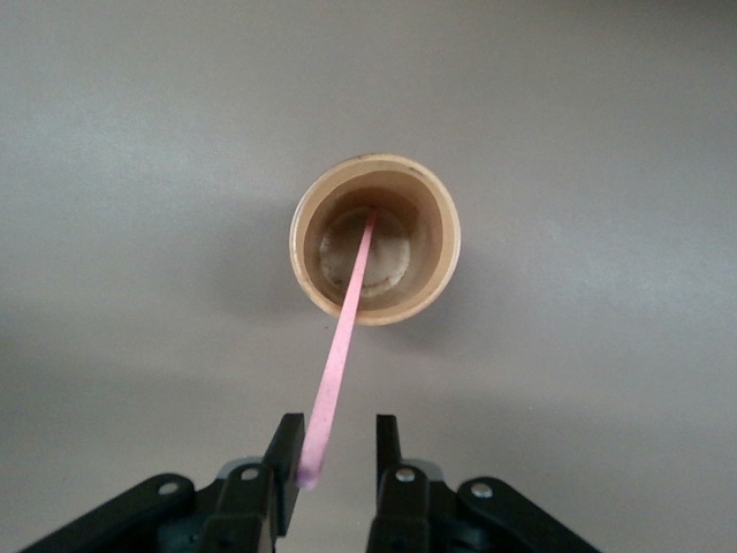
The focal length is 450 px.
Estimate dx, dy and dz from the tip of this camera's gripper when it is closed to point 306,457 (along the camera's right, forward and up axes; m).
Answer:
(-0.009, -0.030, 0.006)

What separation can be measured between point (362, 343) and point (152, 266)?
0.165 meters

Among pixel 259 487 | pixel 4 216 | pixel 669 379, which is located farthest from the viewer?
pixel 669 379

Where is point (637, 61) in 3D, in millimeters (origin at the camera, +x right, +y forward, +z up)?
(211, 350, 172)

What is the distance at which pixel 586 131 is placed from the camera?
0.347 m

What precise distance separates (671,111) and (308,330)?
0.335 m

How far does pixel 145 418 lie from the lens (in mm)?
326

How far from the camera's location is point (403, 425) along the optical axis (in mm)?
339

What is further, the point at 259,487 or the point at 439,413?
the point at 439,413

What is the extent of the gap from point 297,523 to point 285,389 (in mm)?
102

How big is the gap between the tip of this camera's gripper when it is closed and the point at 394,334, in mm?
177

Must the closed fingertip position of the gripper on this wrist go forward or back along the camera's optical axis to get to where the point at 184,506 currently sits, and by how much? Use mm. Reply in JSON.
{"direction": "back", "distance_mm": 56}

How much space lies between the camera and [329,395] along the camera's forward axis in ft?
0.504

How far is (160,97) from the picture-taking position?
326mm

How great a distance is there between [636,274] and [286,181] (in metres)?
0.282

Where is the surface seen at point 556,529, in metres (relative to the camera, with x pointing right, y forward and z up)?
(0.040, 0.095, -0.054)

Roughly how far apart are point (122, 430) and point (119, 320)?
3.18 inches

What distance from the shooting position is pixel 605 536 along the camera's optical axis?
13.77 inches

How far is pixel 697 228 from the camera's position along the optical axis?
35.4 centimetres

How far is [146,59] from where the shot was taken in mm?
325

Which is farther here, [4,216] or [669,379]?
[669,379]

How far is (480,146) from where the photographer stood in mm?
342

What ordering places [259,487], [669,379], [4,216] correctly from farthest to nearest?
[669,379]
[4,216]
[259,487]

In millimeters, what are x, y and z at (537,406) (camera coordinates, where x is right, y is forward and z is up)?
(129, 345, -99)

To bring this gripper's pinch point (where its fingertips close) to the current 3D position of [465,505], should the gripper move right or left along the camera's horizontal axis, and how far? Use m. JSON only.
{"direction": "right", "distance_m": 0.034}

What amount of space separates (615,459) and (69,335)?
427mm
